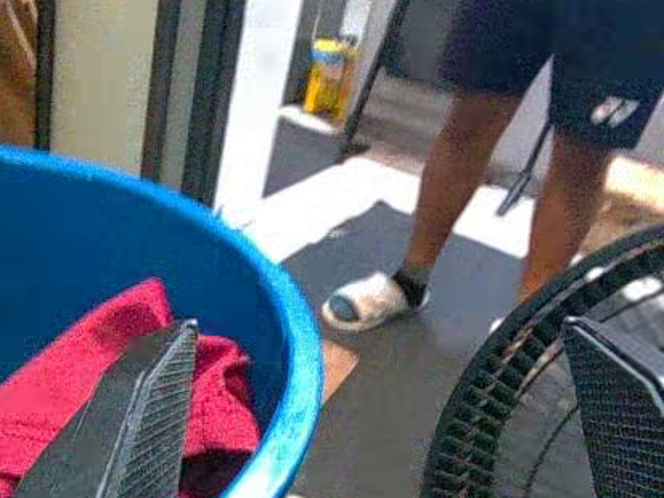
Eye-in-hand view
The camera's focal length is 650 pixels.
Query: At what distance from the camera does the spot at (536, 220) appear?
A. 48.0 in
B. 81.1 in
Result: A. 48.0 in
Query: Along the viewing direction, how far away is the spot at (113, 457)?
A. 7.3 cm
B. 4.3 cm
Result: A. 7.3 cm
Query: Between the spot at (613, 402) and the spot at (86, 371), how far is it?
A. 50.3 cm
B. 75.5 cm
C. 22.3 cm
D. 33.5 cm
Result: C. 22.3 cm
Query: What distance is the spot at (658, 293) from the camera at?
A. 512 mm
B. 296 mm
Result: B. 296 mm
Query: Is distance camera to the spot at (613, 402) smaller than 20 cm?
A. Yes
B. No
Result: A. Yes
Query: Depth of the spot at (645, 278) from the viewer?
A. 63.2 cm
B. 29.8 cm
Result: B. 29.8 cm
